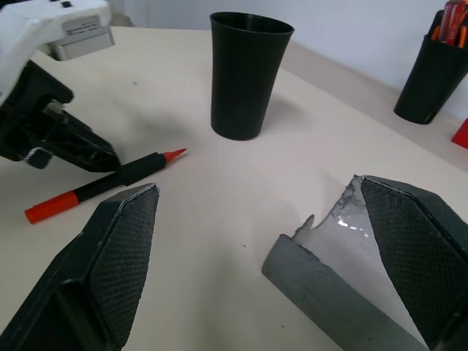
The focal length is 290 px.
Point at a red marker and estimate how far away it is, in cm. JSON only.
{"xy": [143, 167], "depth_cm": 23.5}
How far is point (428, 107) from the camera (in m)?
0.430
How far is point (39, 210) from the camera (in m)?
0.188
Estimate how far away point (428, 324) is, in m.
0.067
